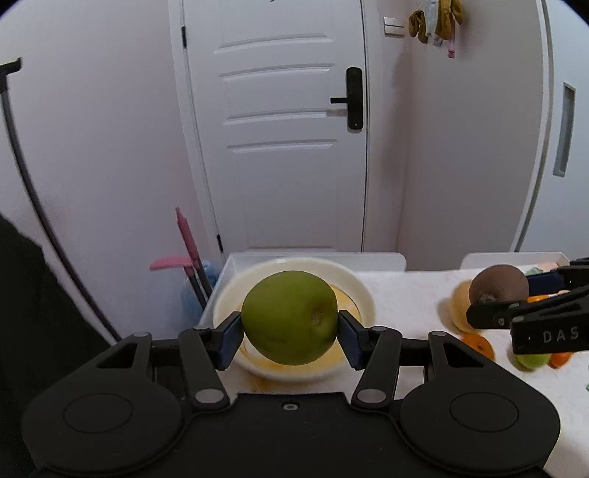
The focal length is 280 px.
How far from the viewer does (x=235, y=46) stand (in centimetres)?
88.9

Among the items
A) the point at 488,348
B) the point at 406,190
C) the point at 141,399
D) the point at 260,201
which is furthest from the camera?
the point at 260,201

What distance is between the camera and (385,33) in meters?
0.80

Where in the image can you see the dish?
(353, 290)

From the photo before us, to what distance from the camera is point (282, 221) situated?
4.451ft

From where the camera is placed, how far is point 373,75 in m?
0.92

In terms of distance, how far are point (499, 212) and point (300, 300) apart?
23.56 inches

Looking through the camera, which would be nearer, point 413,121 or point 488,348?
point 488,348

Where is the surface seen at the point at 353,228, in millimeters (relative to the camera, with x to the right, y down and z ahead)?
(305, -133, 1352)

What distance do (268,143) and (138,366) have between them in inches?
46.95

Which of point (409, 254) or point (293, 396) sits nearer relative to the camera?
point (293, 396)

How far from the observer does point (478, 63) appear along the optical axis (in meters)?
0.43

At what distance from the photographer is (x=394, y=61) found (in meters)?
0.87

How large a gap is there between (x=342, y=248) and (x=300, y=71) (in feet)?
2.92

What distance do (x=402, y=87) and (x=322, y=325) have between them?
1.18 m

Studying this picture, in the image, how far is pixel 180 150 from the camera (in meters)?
1.10

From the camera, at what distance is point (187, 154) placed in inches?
45.50

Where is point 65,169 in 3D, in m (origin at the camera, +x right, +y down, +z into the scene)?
(-0.562, -0.213, 0.485)
